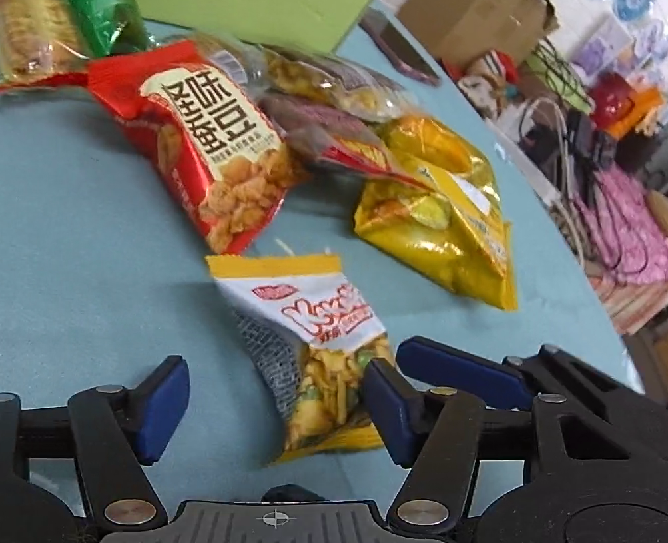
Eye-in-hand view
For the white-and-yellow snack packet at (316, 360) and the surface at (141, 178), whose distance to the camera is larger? The surface at (141, 178)
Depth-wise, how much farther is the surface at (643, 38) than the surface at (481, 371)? 1138 millimeters
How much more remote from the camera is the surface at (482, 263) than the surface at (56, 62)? 93 millimeters
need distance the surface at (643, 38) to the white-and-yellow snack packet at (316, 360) 1801 millimeters
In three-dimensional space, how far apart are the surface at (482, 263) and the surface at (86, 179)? 215 millimeters
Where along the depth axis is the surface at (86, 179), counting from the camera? 191 millimeters
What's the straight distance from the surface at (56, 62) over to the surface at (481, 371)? 231 millimeters
